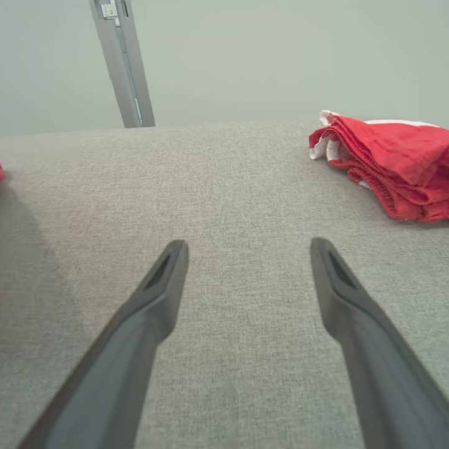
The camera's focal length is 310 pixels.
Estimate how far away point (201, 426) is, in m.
0.14
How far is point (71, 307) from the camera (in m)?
0.18
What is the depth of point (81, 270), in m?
0.20
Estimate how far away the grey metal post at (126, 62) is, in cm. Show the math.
Physical span ~ 7.4 cm
Endpoints: (106, 66), (142, 59)
Apparent span = sqrt((142 - 106)**2 + (66 - 59)**2) = 37 px
Depth = focal length * physical span / apparent span = 310 * 7.4 / 37 = 62.0 cm
